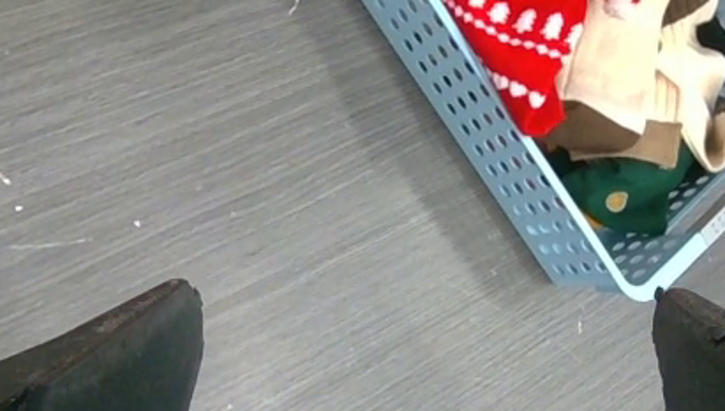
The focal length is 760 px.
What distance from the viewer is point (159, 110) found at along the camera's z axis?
42.2 centimetres

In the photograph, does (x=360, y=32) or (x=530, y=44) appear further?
(x=360, y=32)

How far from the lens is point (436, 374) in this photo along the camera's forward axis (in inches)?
17.75

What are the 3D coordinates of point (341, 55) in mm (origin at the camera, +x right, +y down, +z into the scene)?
(-11, -89, 458)

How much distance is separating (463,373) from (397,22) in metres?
0.211

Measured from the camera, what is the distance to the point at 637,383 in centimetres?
49.5

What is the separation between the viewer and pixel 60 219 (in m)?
0.399

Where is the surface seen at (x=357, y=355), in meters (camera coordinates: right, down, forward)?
(-0.002, 0.085, 0.438)

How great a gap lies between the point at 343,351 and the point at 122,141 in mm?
165

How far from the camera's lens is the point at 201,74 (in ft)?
1.413

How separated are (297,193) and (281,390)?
11.0 cm

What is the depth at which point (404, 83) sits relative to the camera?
0.470 m

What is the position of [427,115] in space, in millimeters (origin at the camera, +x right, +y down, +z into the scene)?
(42, -56, 472)

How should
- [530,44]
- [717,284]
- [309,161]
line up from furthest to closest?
[717,284], [309,161], [530,44]

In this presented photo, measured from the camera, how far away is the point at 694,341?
120 mm

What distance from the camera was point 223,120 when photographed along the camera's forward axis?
0.431 meters

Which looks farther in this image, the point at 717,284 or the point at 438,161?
the point at 717,284

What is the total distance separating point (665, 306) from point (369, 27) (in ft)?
1.177

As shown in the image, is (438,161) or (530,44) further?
(438,161)

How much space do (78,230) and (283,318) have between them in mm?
115

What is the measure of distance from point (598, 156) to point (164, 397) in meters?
0.348

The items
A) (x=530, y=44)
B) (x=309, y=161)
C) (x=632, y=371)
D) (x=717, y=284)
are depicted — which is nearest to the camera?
(x=530, y=44)

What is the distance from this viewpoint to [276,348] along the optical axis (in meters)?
0.424
